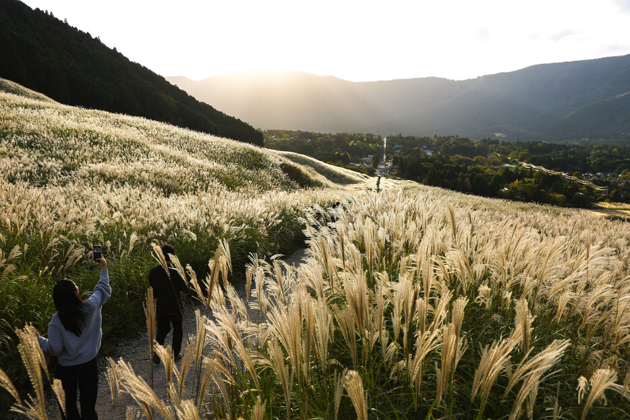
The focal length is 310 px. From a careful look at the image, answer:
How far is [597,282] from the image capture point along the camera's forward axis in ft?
9.39

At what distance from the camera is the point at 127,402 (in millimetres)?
4484

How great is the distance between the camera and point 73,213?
6.84 meters

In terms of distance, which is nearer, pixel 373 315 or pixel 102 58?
pixel 373 315

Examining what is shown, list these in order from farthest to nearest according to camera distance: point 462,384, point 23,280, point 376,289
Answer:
point 23,280
point 376,289
point 462,384

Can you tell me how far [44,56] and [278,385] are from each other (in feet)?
248

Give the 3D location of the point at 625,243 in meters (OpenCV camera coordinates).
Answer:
(7.83, 0.85, 7.77)

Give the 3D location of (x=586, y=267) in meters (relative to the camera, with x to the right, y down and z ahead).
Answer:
(2.83, 0.60, 3.21)

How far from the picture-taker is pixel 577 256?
157 inches

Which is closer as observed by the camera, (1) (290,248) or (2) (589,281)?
(2) (589,281)

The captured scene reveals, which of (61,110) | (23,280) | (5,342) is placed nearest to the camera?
(5,342)

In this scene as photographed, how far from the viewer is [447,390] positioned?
210cm

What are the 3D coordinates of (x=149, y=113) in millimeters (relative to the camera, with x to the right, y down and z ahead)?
(-33290, -19391, 61906)

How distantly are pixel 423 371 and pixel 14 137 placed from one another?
20.3 m

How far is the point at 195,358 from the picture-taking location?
87.8 inches

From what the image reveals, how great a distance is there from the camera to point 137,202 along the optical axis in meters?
8.49

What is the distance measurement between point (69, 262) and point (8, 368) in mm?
1373

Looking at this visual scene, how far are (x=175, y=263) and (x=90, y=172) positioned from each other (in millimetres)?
12476

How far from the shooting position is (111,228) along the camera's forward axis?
722 centimetres

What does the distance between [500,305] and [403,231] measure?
186 cm

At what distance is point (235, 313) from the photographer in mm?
3432

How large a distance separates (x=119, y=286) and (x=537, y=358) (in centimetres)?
632

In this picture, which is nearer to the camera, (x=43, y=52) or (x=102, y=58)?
(x=43, y=52)
